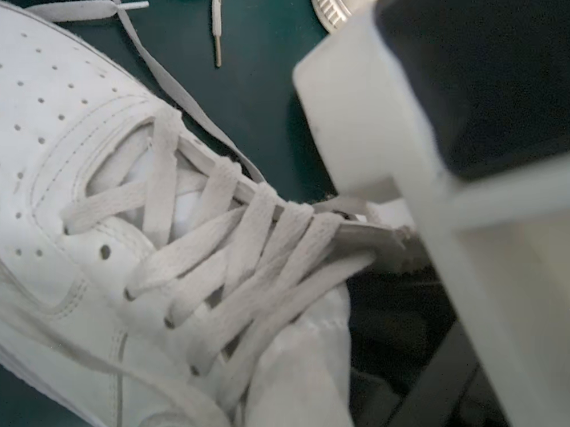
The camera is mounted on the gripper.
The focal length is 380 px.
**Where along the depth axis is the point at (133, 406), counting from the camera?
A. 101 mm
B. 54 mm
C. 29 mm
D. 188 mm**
A. 101 mm

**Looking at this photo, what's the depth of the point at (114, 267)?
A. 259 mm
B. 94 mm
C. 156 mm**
B. 94 mm

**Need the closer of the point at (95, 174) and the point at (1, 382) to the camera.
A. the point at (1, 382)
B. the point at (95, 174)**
B. the point at (95, 174)

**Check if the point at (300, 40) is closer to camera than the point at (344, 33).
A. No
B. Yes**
A. No

